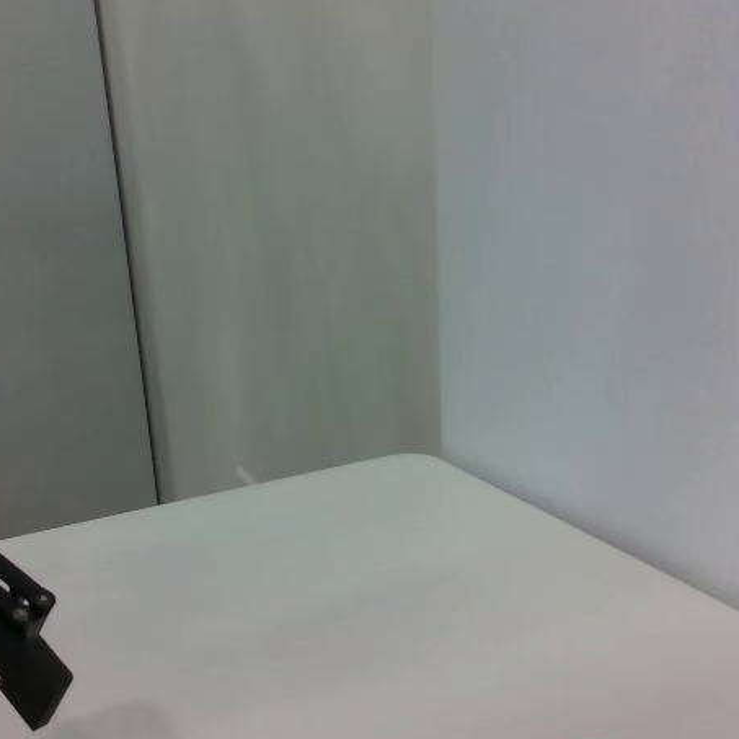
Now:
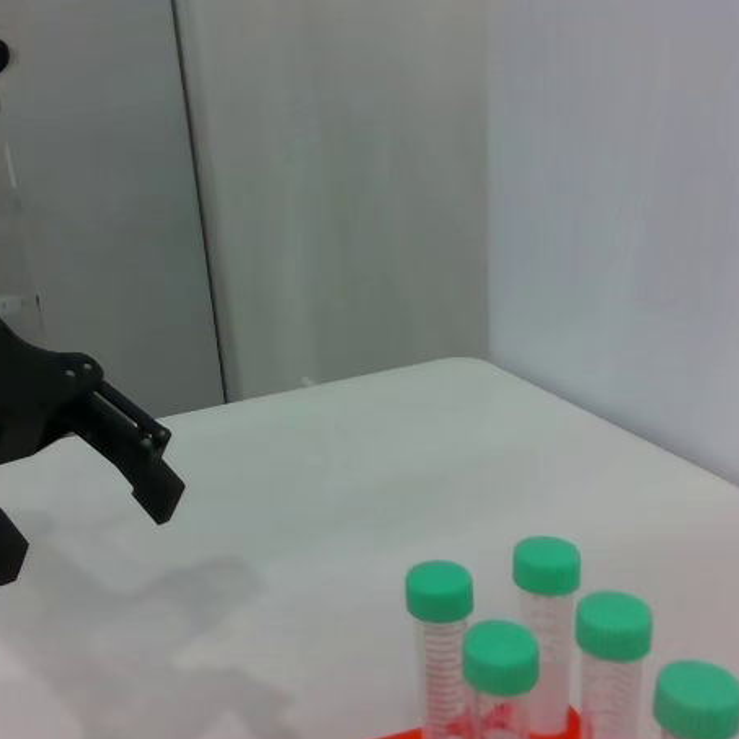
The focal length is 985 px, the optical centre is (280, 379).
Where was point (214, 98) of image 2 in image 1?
[147, 180]
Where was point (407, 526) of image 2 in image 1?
[357, 666]
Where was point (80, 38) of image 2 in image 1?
[8, 117]
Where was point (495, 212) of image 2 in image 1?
[446, 294]
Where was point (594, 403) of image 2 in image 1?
[564, 507]
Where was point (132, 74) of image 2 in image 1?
[63, 155]
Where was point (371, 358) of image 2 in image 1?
[311, 449]
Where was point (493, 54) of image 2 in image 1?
[441, 123]
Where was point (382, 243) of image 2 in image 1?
[322, 328]
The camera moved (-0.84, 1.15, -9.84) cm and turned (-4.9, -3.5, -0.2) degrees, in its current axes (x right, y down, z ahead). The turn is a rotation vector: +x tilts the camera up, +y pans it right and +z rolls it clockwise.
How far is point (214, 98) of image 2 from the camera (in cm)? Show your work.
Match in image 1: (147, 180)
Lens distortion: small
Without the rotation = (147, 180) rotated by (4.9, 3.5, 0.2) degrees = (207, 92)
Parallax in x = 207 − 214 = -7 px, too small to triangulate
Depth by eye ≈ 204.4 cm
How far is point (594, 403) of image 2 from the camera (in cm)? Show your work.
Match in image 1: (564, 507)
Lens distortion: small
Without the rotation = (564, 507) rotated by (4.9, 3.5, 0.2) degrees = (628, 425)
Parallax in x = 628 − 594 = 34 px
Pixels from centre = 628 − 280 = 348 px
Depth = (focal length × move right − pixels from centre × move ahead) ÷ parallax = (985 × (-0.84) − 348 × (-9.84)) ÷ 34 = (-827.4 − (-3424.32)) ÷ 34 = 2596.92 ÷ 34 = 76.4 cm
